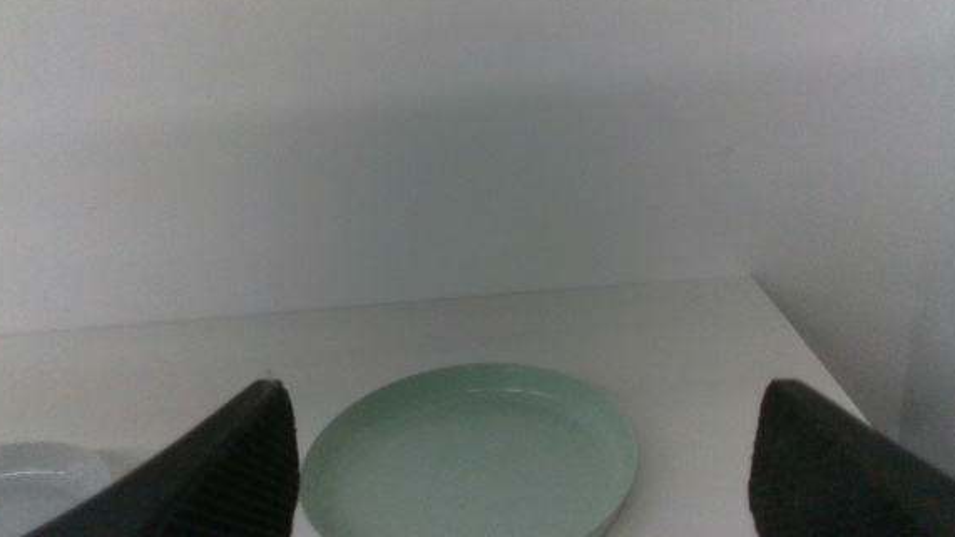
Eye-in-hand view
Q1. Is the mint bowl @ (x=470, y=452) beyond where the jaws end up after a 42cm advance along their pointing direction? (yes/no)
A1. No

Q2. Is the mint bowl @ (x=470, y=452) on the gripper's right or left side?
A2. Left

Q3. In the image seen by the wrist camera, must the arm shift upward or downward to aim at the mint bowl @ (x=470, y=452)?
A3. Down

